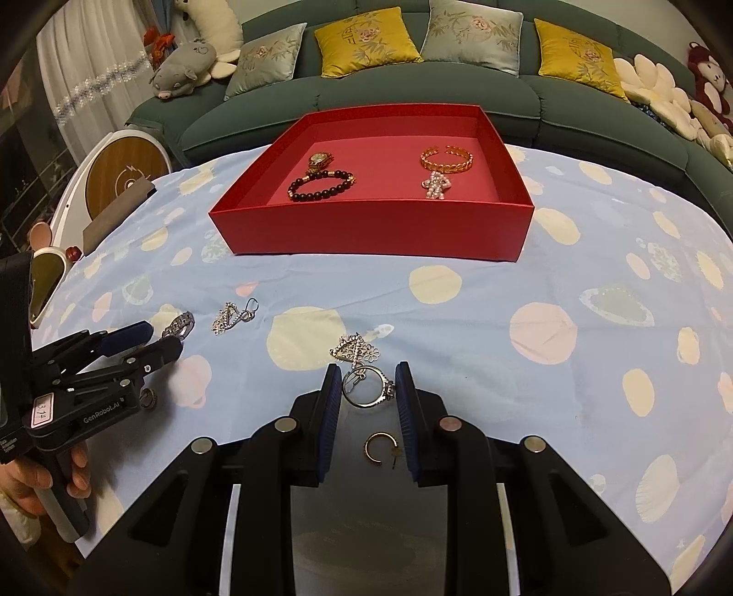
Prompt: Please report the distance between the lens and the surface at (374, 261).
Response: 20.3cm

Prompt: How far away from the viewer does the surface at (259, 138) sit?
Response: 86.1cm

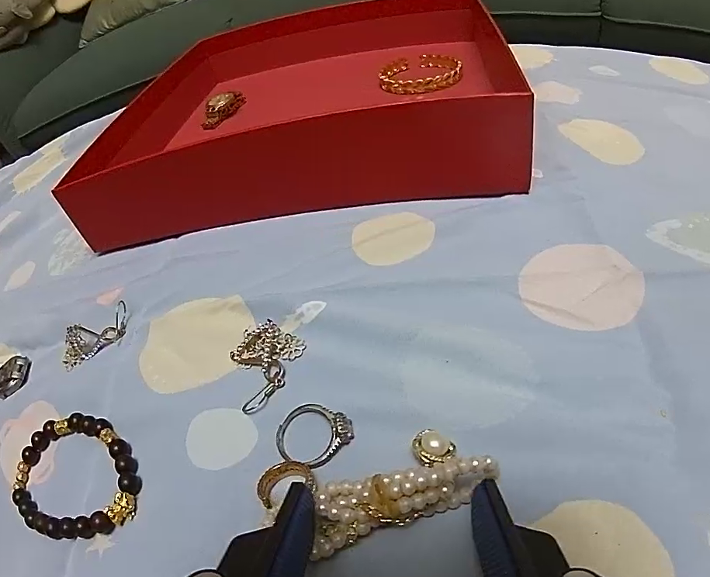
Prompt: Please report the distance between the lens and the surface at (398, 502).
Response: 11.5cm

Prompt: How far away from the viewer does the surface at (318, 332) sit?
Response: 17.1cm

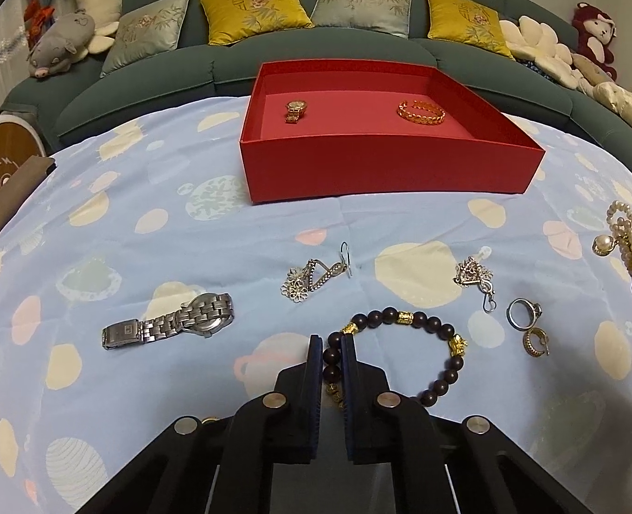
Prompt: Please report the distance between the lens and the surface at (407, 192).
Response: 20.4cm

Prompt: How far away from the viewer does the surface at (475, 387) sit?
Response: 11.3cm

